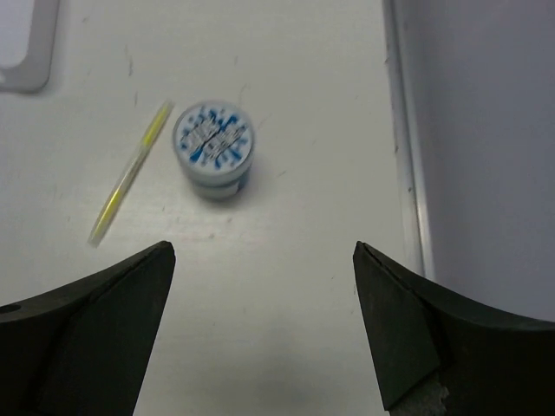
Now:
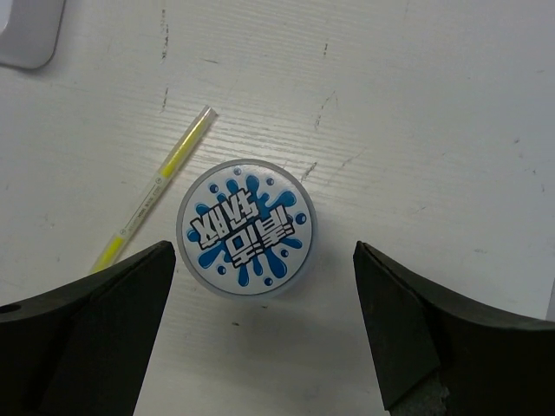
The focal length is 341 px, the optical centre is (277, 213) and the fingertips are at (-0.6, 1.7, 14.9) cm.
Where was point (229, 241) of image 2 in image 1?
[205, 146]
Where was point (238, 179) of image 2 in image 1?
[204, 112]
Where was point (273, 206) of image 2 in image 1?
[227, 124]
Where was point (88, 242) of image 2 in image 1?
[92, 200]
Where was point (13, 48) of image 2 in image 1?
[24, 74]
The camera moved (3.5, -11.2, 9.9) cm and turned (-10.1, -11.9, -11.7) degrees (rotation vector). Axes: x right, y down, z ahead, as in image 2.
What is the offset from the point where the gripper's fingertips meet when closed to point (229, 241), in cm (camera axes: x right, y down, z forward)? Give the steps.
Same point in image 1: (205, 146)
Lens distortion: small
Without the rotation = (205, 146) rotated by (10.1, 11.9, 11.7) degrees = (296, 76)
Shift in y = 76 - 241 = -165 px
Pixels from centre = 76 - 213 = -137 px
Depth = (focal length · move down - pixels from centre · move ahead) / shift = (341 · (-11.2) - (-137) · 9.9) / (-165) = (-3819.2 - (-1356.3)) / (-165) = -2462.9 / (-165) = 14.9 cm
Right of the camera = (x - centre x) · depth / focal length = (229 - 277) · 14.9 / 341 = -2.1 cm
Down from the camera = (y - centre y) · depth / focal length = (241 - 213) · 14.9 / 341 = 1.2 cm
Offset = (right, down, depth) - fingertips = (-2.1, 1.2, 14.9) - (-0.6, 1.7, 14.9) = (-1.5, -0.5, 0.0) cm
If I closed now, would that point be between the fingertips? yes
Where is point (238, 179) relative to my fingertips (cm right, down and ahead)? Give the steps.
Same point in image 1: (204, 112)
Lens distortion: small
Without the rotation = (204, 112) rotated by (10.1, 11.9, 11.7) degrees = (302, 38)
Shift in y = 38 - 179 = -141 px
Pixels from centre = 38 - 213 = -175 px
Depth = (focal length · move down - pixels from centre · move ahead) / shift = (341 · (-11.2) - (-175) · 9.9) / (-141) = (-3819.2 - (-1732.5)) / (-141) = -2086.7 / (-141) = 14.8 cm
Right of the camera = (x - centre x) · depth / focal length = (238 - 277) · 14.8 / 341 = -1.7 cm
Down from the camera = (y - centre y) · depth / focal length = (179 - 213) · 14.8 / 341 = -1.5 cm
Offset = (right, down, depth) - fingertips = (-1.7, -1.5, 14.8) - (-0.6, 1.7, 14.9) = (-1.1, -3.2, -0.1) cm
If I closed now, would that point be between the fingertips? no
